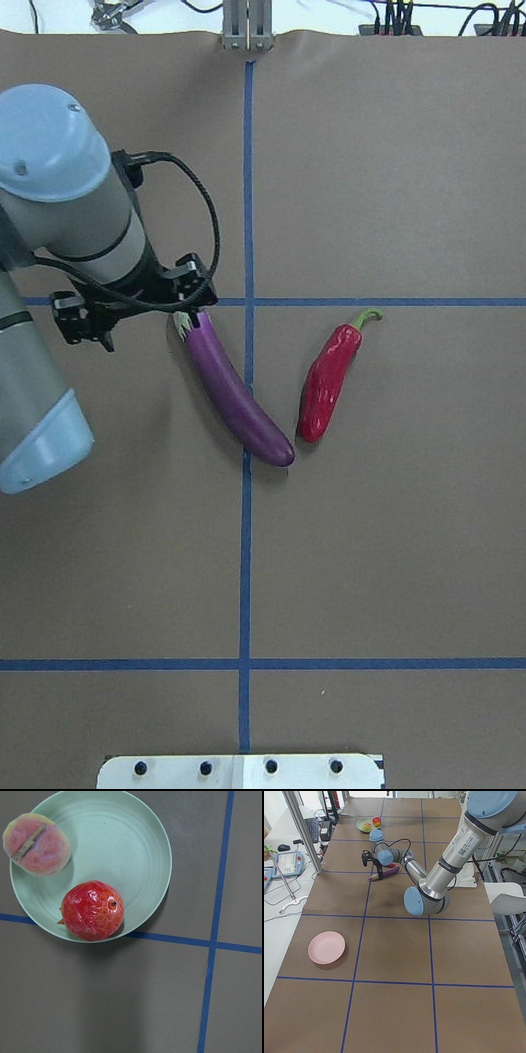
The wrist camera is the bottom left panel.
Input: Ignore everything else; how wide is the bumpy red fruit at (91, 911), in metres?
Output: About 0.078 metres
